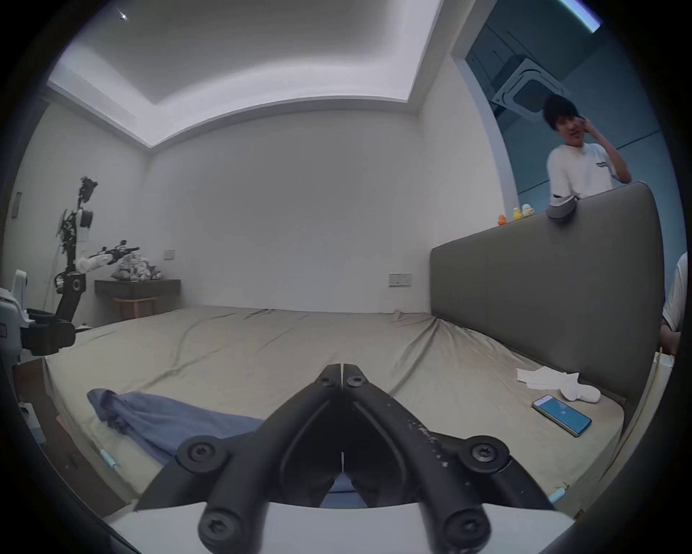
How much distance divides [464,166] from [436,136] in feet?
1.697

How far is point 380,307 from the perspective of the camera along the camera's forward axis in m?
1.535

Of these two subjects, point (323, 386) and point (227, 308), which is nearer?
point (323, 386)

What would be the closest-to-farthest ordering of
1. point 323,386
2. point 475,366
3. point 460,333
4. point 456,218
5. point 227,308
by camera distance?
point 323,386 → point 475,366 → point 460,333 → point 456,218 → point 227,308

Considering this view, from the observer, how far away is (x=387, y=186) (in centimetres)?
152.0

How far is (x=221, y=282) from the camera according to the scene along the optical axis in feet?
5.046

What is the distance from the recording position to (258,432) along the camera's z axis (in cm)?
5.1

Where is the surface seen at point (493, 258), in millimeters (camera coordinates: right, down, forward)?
(625, -83, 721)

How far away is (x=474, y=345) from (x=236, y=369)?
0.889 metres

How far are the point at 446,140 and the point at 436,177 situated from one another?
317 mm

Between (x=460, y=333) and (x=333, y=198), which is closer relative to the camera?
(x=460, y=333)

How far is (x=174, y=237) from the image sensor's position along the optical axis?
153.3cm

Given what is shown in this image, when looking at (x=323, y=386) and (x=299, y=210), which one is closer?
(x=323, y=386)

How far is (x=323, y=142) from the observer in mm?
1515

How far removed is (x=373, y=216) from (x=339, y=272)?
1.655 ft

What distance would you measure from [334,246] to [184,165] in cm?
190.3

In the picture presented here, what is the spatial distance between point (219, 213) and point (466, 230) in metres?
1.903

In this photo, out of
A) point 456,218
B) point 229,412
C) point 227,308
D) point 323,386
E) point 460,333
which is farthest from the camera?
point 227,308

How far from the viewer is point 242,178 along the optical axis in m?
1.521

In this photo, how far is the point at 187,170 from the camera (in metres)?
1.516

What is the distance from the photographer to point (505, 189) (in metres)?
0.689

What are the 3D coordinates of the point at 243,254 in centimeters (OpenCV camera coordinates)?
(-83.7, -19.3, 153.3)

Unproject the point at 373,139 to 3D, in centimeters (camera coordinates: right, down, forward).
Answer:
(23.5, -120.5, 151.5)
